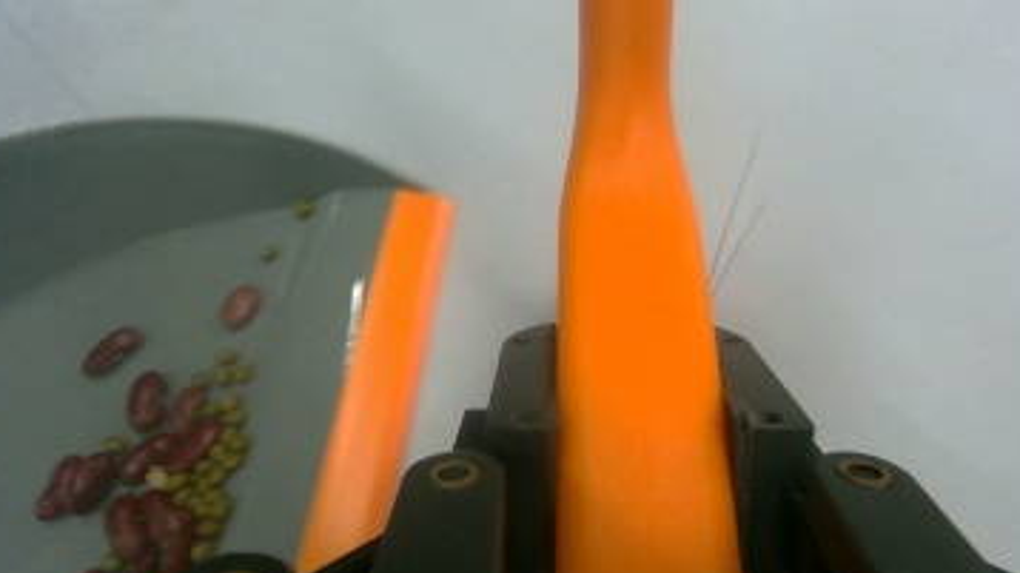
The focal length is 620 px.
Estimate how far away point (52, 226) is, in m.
0.165
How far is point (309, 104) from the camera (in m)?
0.205
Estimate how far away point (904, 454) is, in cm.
14.4
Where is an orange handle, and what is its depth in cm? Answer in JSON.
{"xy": [648, 545], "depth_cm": 7.5}
